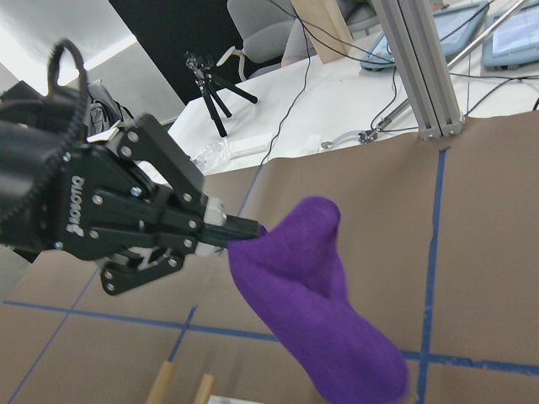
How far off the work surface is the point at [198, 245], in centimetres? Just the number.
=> 31.2
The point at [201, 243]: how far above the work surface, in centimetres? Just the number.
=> 31.2
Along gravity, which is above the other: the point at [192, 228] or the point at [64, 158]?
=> point at [64, 158]
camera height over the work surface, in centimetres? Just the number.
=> 45.9
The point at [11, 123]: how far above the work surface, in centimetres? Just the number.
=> 43.2
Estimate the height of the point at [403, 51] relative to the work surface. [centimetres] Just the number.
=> 17.7
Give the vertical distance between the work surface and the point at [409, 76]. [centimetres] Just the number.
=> 13.4
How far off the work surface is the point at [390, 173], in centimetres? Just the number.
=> 0.0
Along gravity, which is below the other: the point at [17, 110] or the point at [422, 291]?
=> point at [422, 291]
